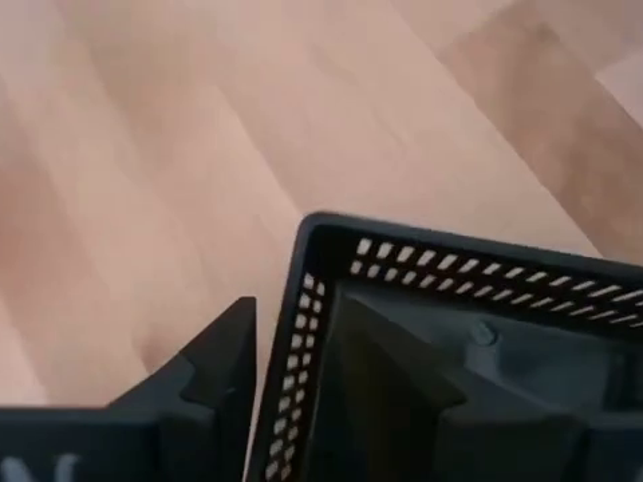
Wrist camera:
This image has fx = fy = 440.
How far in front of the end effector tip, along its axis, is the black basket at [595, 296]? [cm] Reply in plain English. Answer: To be level with the black basket at [595, 296], the gripper must still advance 2.6 cm.
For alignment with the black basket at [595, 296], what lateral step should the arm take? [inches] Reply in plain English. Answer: The lateral shift required before the jaws line up with the black basket at [595, 296] is 3.7 in to the right.
